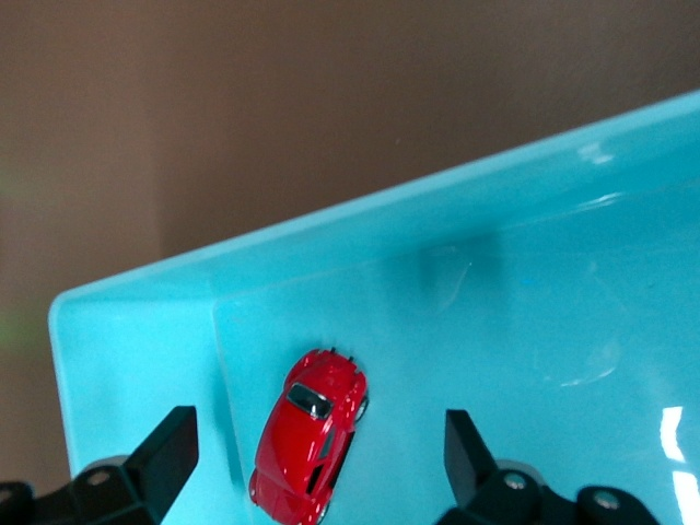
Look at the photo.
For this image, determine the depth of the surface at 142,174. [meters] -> approx. 0.316 m
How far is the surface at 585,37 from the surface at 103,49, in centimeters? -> approx. 34.0 cm
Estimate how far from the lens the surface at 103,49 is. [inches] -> approx. 13.0 in
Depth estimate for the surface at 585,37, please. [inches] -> approx. 8.1 in
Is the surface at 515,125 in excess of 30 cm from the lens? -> no
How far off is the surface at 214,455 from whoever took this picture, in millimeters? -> approx. 269 mm
